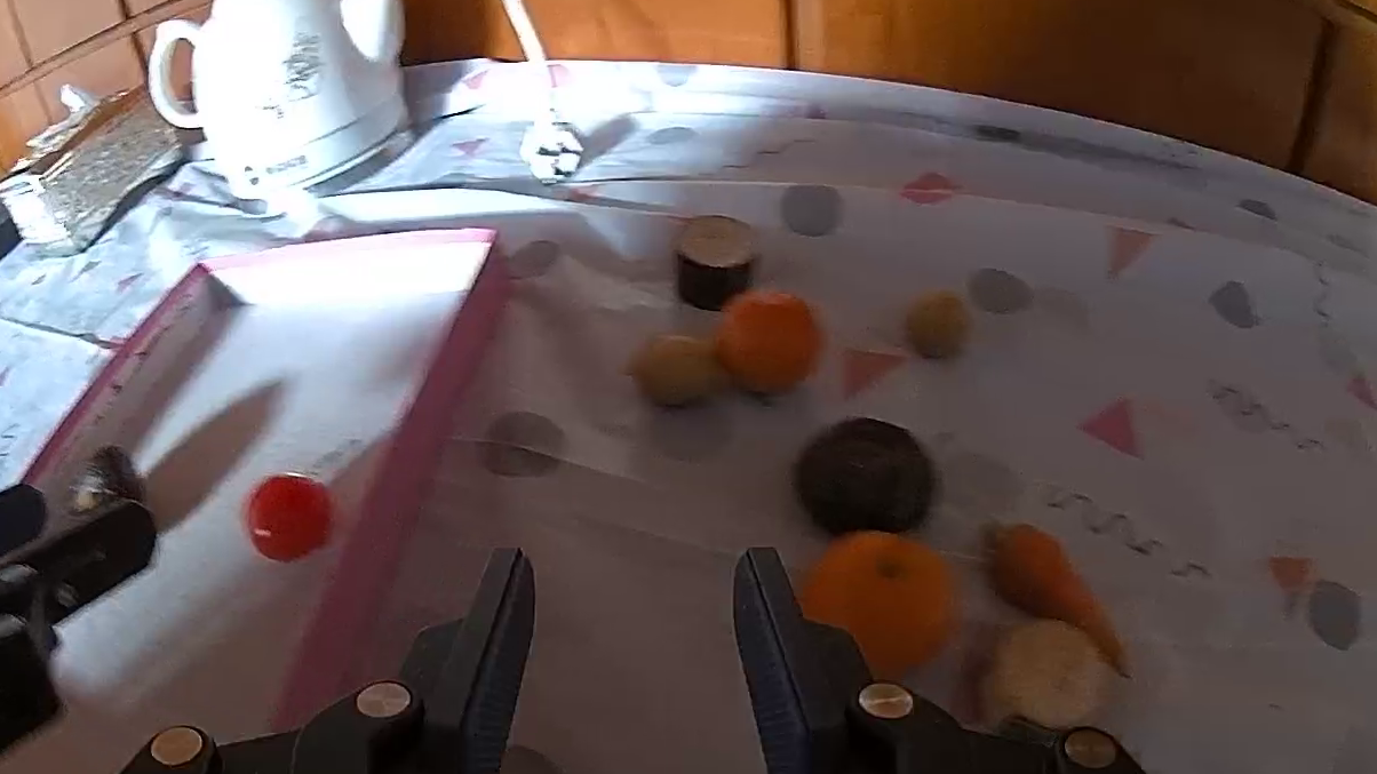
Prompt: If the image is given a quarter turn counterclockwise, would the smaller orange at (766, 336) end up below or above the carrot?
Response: Below.

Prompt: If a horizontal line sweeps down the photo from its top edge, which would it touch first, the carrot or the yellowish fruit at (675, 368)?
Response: The yellowish fruit.

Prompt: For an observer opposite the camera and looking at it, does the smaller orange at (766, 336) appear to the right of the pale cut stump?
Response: Yes.

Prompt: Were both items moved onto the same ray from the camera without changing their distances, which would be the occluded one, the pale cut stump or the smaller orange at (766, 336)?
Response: The smaller orange.

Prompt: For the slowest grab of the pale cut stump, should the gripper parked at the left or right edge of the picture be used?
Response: Left.

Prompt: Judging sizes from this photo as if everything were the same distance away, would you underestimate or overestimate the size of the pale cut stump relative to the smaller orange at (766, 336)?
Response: Overestimate.

